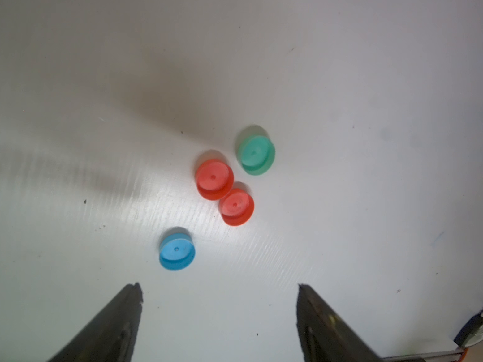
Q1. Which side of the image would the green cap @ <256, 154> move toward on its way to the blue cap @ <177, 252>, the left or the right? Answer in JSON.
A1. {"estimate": "left"}

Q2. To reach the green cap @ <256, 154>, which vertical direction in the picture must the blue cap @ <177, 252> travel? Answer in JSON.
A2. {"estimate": "up"}

